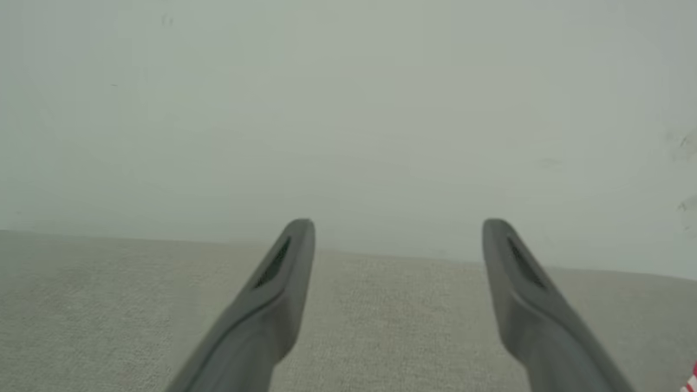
Range to the surface at (x=533, y=147)? Report lengths in centimetres. Leave out the unit.
Answer:
57.4
How far is the surface at (x=531, y=231) to the surface at (x=687, y=346)? Report lengths in centimetres. Leave out the unit.
Answer:
31.0
Give me the depth of the surface at (x=211, y=31). Report lengths in centimetres. Leave out the unit.
Answer:
62.6
what is distance of the surface at (x=185, y=222) to the camera
Report lengths in centimetres. Leave out the unit.
Answer:
75.1
Can you tell me whether the surface at (x=87, y=139) or the surface at (x=363, y=147) is closer to the camera?
Answer:
surface at (x=363, y=147)
Please tell me the depth of the surface at (x=687, y=346) as seen from the camera. Report lengths in centimetres. Leave out the unit.
Answer:
31.3
I'd like the distance from the camera to the surface at (x=531, y=231). Report lengths in centimetres. Leave out the unit.
Answer:
61.4
What's the spatial distance between the surface at (x=185, y=222) and the surface at (x=533, y=147)? Report lengths in centimetres. Leave out the unit.
Answer:
57.6
